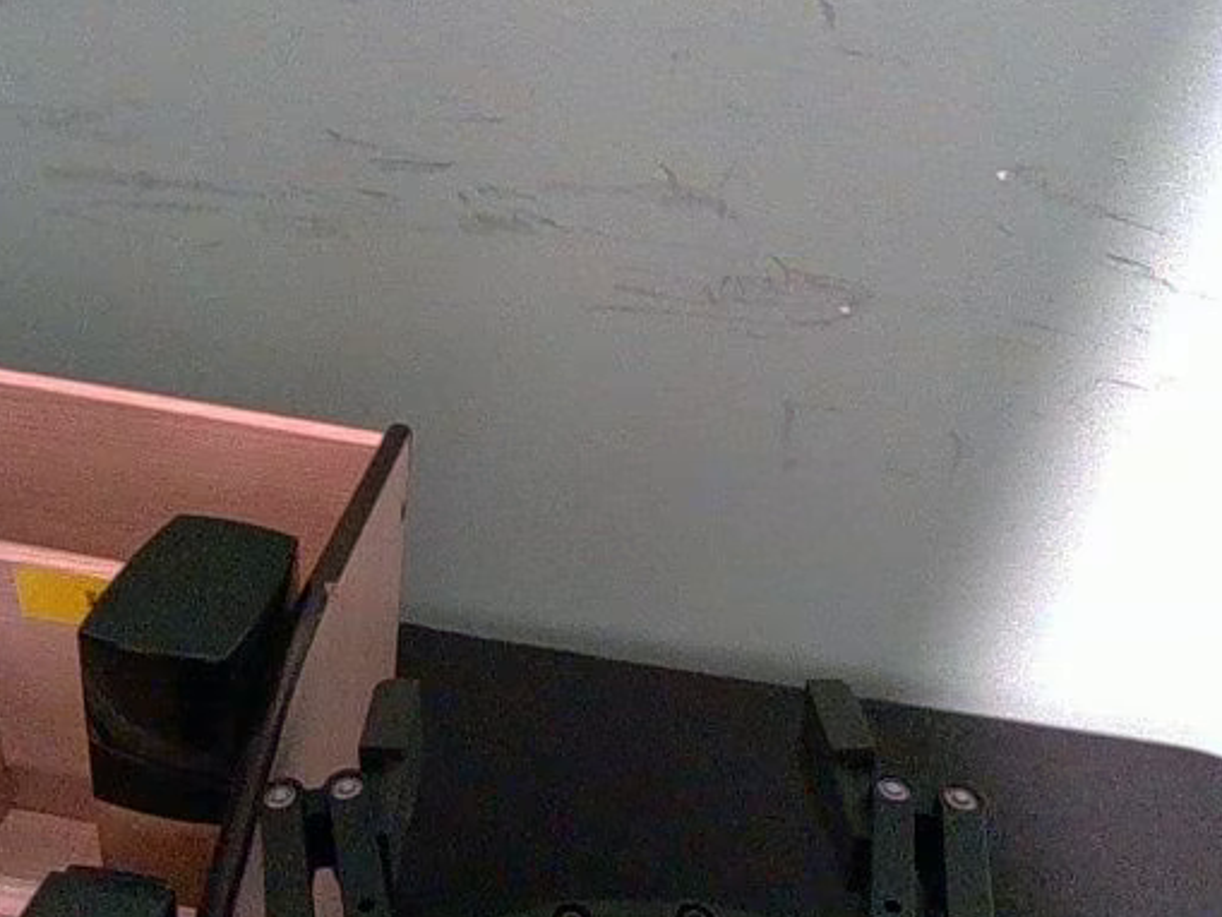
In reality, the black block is 1.3 inches wide.
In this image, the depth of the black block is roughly 6.0 inches.
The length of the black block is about 2.1 inches.
